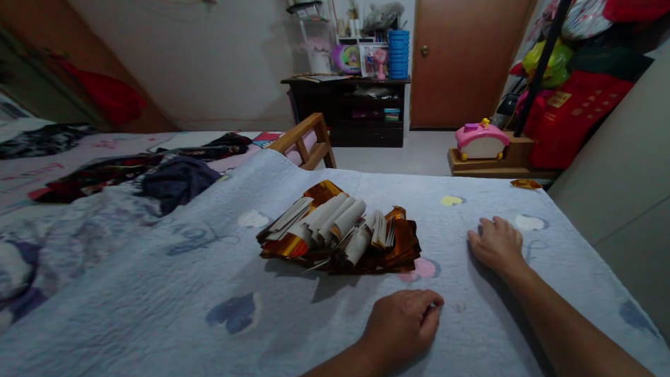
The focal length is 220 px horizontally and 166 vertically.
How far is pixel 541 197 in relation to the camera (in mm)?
453

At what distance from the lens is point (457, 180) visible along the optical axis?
0.563m

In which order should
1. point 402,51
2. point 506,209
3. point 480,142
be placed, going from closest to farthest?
point 506,209 < point 480,142 < point 402,51

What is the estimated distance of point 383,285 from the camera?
35.6 centimetres

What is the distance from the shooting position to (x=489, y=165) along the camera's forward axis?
3.172 feet

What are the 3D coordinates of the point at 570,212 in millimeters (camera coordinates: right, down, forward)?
(1022, 149, 748)

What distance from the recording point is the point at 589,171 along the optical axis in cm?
67.4

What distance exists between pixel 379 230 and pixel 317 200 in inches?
7.46

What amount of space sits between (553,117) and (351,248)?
108.4 centimetres

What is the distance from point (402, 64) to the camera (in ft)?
4.603

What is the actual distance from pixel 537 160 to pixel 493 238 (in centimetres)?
87.4

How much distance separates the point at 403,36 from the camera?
127.9cm

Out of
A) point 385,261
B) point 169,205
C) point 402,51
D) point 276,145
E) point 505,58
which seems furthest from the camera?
point 505,58

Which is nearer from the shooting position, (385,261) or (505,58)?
(385,261)

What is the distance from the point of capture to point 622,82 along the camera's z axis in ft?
1.674

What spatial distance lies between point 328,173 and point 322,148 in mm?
456

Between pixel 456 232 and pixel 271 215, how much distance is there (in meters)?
0.438

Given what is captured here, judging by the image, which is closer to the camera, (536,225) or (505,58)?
(536,225)

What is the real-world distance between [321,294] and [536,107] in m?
1.178

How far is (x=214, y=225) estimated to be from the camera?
498 millimetres

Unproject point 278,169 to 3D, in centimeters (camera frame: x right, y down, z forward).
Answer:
(-15.3, -7.3, 69.3)

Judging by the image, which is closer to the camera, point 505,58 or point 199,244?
point 199,244

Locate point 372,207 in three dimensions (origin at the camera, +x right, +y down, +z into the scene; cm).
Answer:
(9.0, 5.9, 52.7)
